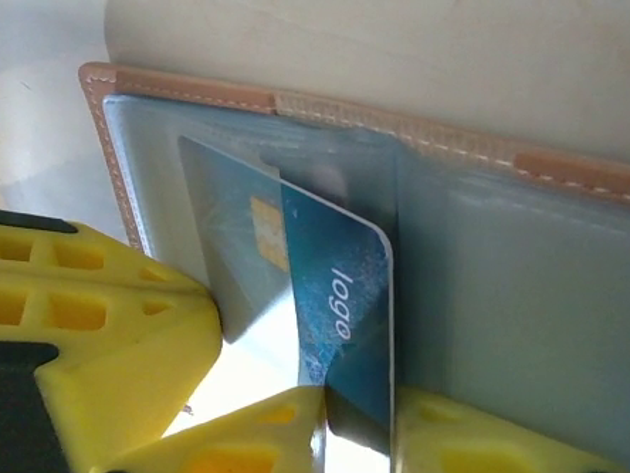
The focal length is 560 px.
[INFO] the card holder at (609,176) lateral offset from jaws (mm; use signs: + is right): +28
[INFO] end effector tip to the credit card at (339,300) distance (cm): 2.2
